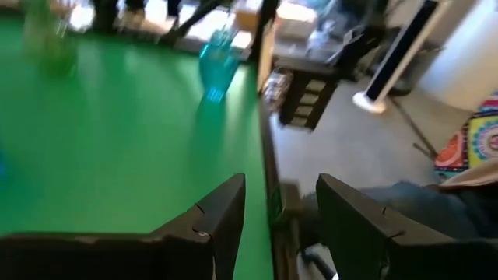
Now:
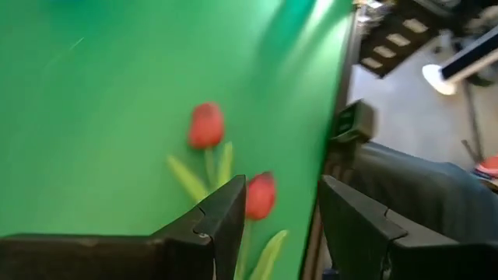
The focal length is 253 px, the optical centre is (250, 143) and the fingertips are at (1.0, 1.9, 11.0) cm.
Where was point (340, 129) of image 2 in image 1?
[276, 212]
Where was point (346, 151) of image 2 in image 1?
[287, 230]
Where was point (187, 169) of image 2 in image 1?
out of view
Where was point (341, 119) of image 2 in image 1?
[274, 202]
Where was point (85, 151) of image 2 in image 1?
out of view
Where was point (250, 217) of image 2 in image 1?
out of view
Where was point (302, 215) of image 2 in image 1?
out of view
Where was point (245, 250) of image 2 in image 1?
out of view
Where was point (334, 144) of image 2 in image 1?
[277, 226]
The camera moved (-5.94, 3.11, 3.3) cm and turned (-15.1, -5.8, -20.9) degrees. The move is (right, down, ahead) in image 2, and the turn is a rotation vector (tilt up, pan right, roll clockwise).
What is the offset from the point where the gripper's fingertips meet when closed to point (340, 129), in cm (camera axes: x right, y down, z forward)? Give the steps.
In image 1: (276, 212)
Lens distortion: small
Corrected for the turn = (276, 212) rotated by (15.1, 5.8, 20.9) degrees = (286, 155)
Disparity in x = 286 - 340 = -54 px
Pixels from centre = 286 - 250 = 36 px
Depth = (focal length × move right - pixels from centre × move ahead) / disparity = (253 × (-5.94) - 36 × 3.3) / (-54) = (-1502.82 - 118.8) / (-54) = -1621.62 / (-54) = 30.0 cm
Right of the camera = (x - centre x) × depth / focal length = (340 - 250) × 30.0 / 253 = 10.7 cm
Down from the camera = (y - centre y) × depth / focal length = (129 - 143) × 30.0 / 253 = -1.7 cm
From the fingertips = (right, down, depth) - fingertips = (10.7, -1.7, 30.0) - (1.0, 1.9, 11.0) = (9.7, -3.6, 19.0) cm
Would closing now pinch that exact spot? no
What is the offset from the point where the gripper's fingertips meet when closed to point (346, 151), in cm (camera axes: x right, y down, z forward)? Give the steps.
In image 1: (287, 230)
Lens distortion: small
Corrected for the turn = (287, 230) rotated by (15.1, 5.8, 20.9) degrees = (290, 174)
Disparity in x = 290 - 346 = -56 px
Pixels from centre = 290 - 250 = 40 px
Depth = (focal length × move right - pixels from centre × move ahead) / disparity = (253 × (-5.94) - 40 × 3.3) / (-56) = (-1502.82 - 132) / (-56) = -1634.82 / (-56) = 29.2 cm
Right of the camera = (x - centre x) × depth / focal length = (346 - 250) × 29.2 / 253 = 11.1 cm
Down from the camera = (y - centre y) × depth / focal length = (151 - 143) × 29.2 / 253 = 0.9 cm
From the fingertips = (right, down, depth) - fingertips = (11.1, 0.9, 29.2) - (1.0, 1.9, 11.0) = (10.1, -1.0, 18.2) cm
Would closing now pinch that exact spot? no
